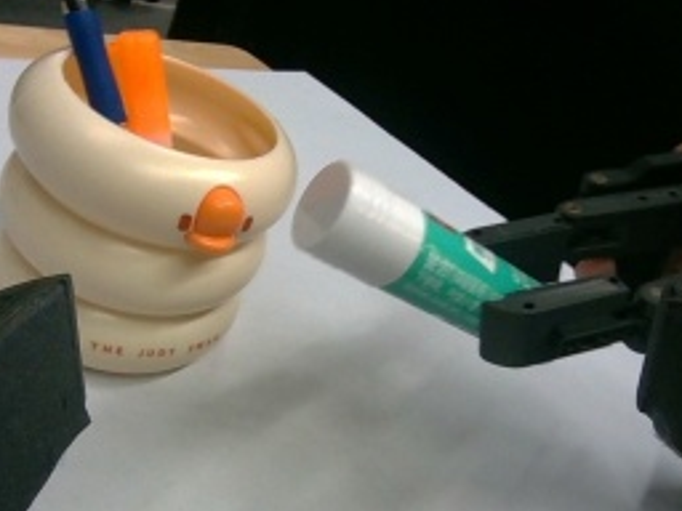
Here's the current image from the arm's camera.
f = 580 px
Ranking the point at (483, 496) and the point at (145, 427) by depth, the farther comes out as the point at (483, 496).
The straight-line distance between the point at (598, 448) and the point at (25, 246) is 31 centimeters.
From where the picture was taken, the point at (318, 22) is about 129 centimeters away.
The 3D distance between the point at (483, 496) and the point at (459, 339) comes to 11 centimeters.
